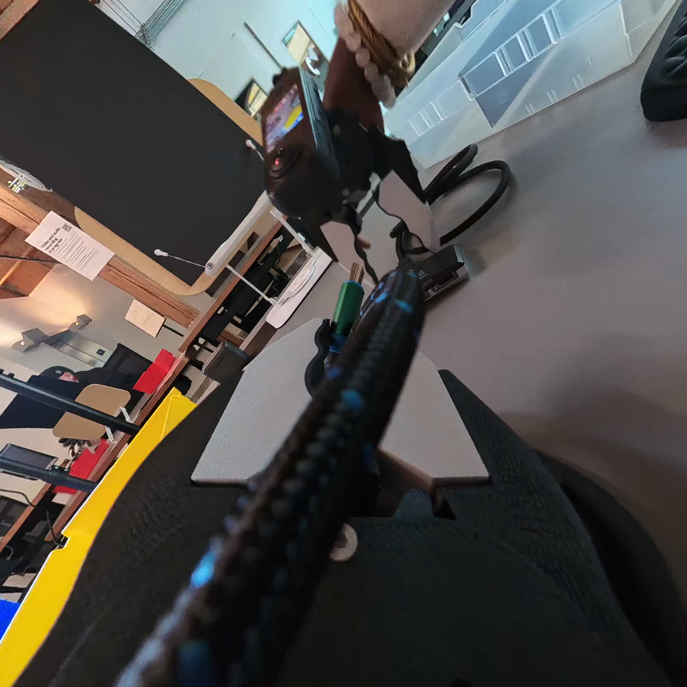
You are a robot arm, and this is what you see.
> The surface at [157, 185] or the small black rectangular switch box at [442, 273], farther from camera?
surface at [157, 185]
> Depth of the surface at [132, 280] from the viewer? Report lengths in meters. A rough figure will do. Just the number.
2.35
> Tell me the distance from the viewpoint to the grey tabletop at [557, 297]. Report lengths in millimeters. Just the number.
170
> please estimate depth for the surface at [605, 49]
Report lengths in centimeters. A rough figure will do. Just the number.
24
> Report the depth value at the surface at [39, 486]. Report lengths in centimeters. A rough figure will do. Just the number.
366
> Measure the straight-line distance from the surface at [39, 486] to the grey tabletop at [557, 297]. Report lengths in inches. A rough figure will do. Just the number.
221
